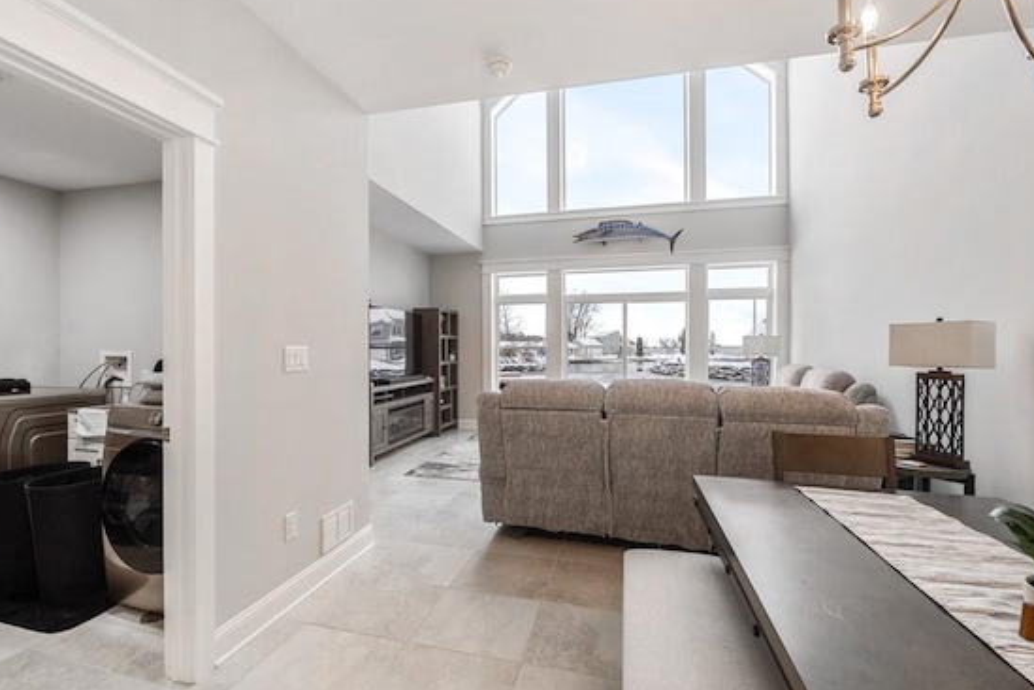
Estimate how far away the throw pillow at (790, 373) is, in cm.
502.7
